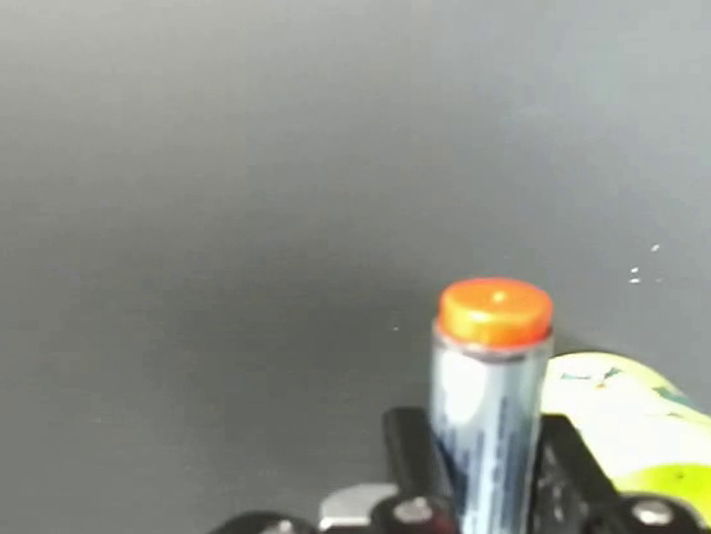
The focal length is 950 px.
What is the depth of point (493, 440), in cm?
15.6
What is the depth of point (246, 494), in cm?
36.0
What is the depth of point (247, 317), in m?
0.339
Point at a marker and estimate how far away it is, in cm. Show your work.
Pixel: (494, 325)
Edges: (434, 432), (534, 446)
Span in pixels = √((534 - 434)² + (446 - 432)²) = 101 px
Actual span ≈ 1.7 cm
Depth = focal length × actual span / span in pixels = 950 × 1.7 / 101 = 16.0 cm
